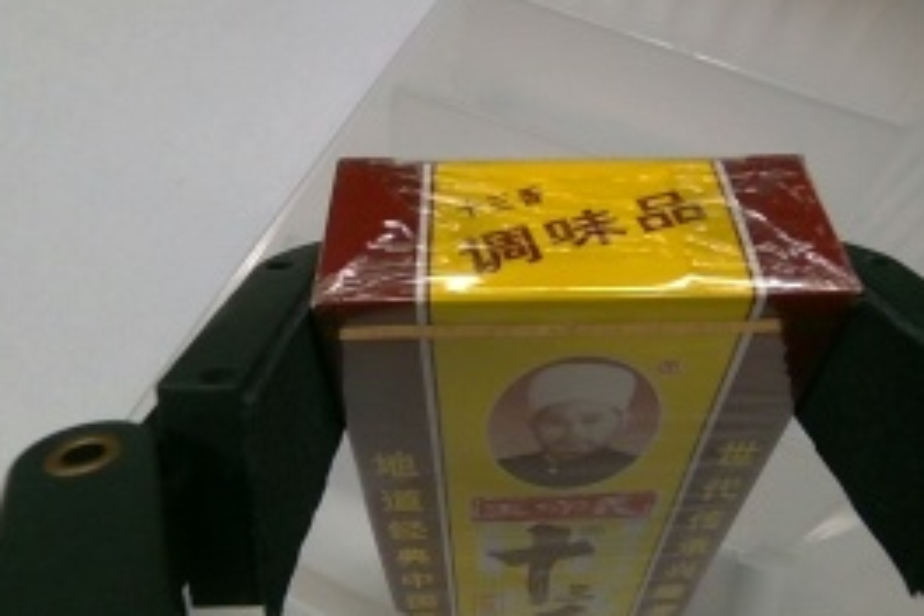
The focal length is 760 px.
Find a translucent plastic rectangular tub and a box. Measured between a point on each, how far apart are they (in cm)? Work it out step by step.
Translucent plastic rectangular tub: at (733, 12), depth ≈ 23.2 cm
Box: at (582, 309), depth ≈ 7.9 cm
Difference across the image ≈ 9.8 cm
Depth difference = 23.2 − 7.9 = 15.3 cm
Distance = √(difference across the image² + depth difference²) = √(9.8² + 15.3²) = 18.2 cm
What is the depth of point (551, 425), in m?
0.091
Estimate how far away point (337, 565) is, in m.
0.185
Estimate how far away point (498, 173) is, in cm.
9.0
